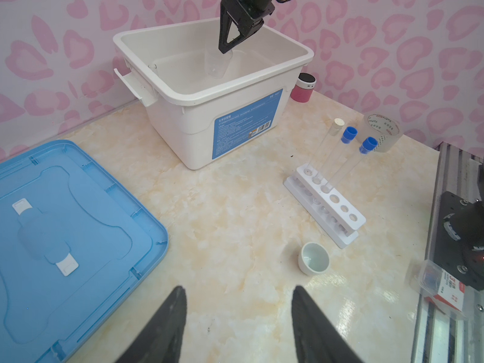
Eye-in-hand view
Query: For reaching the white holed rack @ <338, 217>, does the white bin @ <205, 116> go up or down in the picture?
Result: Down
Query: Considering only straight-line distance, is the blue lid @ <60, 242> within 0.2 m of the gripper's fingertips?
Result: No
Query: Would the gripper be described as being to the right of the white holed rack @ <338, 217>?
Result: No
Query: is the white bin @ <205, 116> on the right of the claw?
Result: No
